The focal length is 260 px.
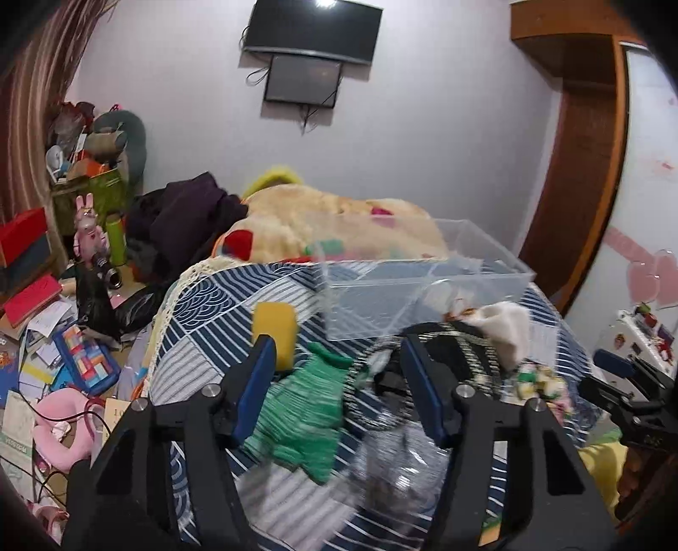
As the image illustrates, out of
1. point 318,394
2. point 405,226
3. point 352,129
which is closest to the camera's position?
point 318,394

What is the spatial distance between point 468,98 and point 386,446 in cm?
200.0

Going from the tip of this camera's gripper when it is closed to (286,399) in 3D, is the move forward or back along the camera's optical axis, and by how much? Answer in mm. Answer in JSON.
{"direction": "forward", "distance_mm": 39}

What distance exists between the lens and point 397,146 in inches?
58.55

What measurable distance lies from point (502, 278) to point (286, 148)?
1.45 meters

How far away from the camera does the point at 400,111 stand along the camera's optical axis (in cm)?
136.0

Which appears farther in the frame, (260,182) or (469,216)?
(469,216)

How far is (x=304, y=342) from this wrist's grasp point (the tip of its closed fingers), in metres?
0.12

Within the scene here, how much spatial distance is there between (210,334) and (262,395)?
0.18 meters

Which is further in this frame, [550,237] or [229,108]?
[550,237]

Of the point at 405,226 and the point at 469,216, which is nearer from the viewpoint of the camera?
the point at 405,226

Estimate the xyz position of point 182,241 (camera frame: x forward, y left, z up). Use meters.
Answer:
(0.560, 0.391, 0.082)

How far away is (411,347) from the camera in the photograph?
9.9 cm

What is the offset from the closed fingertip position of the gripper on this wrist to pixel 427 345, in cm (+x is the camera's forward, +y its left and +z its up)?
(5.3, -6.7, -1.9)

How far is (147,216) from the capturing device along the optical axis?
2.025ft

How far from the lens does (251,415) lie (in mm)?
73

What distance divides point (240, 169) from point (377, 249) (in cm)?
133.9

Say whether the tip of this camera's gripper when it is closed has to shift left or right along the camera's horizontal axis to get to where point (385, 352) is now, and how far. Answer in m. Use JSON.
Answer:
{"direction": "right", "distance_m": 0.039}

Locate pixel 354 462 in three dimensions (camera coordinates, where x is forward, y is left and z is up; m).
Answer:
(0.134, -0.009, -0.119)

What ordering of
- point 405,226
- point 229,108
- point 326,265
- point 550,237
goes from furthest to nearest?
1. point 550,237
2. point 229,108
3. point 405,226
4. point 326,265

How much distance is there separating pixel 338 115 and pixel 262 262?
46.07 inches

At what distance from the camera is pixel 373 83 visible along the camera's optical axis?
124.5cm

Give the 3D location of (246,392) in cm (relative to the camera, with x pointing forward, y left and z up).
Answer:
(7.4, 3.0, -3.8)

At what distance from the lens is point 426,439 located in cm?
14.4

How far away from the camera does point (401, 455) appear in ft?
0.45

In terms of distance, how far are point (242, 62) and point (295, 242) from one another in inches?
49.57

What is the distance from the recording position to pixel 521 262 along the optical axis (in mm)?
274
